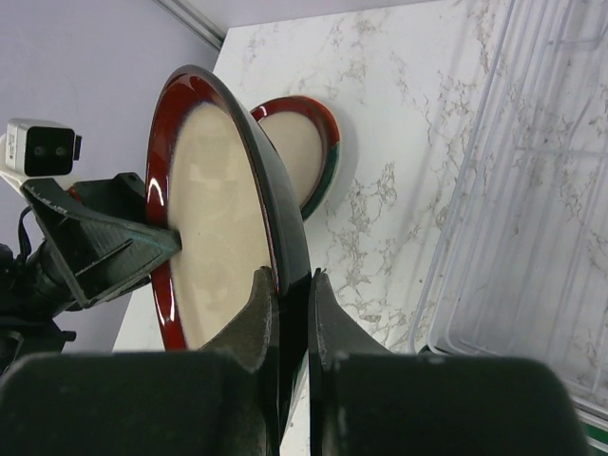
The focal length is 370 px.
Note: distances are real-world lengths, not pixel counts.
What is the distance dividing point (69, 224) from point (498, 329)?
37.5 cm

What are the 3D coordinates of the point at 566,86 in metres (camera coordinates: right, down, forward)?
(0.260, -0.140, 0.362)

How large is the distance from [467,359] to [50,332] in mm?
390

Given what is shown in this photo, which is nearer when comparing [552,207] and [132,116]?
[552,207]

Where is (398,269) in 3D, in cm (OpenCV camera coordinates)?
(10.8, 4.6, 41.8)

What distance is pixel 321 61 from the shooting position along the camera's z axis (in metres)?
0.559

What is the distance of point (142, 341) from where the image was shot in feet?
2.156

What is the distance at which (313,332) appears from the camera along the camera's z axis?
3.41 inches

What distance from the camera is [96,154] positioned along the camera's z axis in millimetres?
654

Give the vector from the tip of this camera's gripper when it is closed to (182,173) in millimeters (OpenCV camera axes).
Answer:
(-74, -56, 88)

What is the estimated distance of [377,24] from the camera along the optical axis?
0.514 metres

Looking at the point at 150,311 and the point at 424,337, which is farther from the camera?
the point at 150,311

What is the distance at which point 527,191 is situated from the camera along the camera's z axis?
0.361 metres

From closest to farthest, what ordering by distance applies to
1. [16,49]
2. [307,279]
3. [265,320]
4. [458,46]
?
[265,320], [307,279], [458,46], [16,49]

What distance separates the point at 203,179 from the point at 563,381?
1.094ft

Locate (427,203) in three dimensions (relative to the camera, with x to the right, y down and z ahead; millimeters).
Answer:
(140, -28, 416)

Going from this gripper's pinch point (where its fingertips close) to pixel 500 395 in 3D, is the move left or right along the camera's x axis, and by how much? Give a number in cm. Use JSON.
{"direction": "right", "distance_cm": 1.9}

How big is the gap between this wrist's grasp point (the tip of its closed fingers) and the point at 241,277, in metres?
0.051

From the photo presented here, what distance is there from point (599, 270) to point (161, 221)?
362 millimetres

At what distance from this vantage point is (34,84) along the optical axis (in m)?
0.561

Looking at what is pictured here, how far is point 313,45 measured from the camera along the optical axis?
0.577 meters

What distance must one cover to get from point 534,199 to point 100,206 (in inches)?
15.41

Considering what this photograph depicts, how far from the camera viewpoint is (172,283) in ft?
0.887

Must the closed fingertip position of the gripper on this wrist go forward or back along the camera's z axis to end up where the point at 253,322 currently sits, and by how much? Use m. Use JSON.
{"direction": "back", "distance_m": 0.056}

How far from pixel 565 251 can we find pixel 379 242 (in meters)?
0.182

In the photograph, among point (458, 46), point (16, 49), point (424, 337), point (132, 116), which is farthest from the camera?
point (132, 116)

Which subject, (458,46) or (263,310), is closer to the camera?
(263,310)
